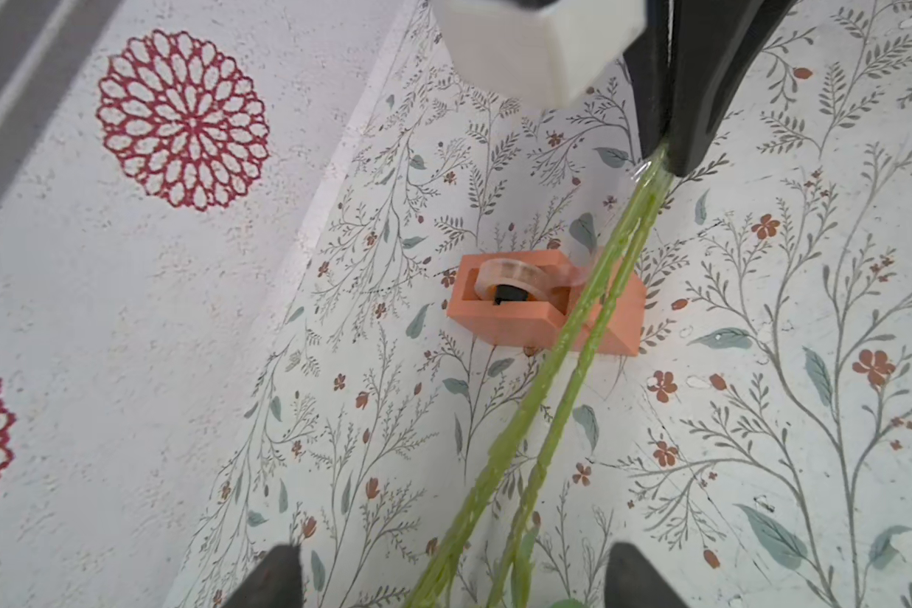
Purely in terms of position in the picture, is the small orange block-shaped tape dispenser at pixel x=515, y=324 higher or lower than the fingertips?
higher
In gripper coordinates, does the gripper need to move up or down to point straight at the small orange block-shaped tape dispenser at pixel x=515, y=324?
down
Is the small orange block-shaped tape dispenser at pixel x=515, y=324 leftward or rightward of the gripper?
right
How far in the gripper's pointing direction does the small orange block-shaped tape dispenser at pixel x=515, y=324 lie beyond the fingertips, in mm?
about 211 mm
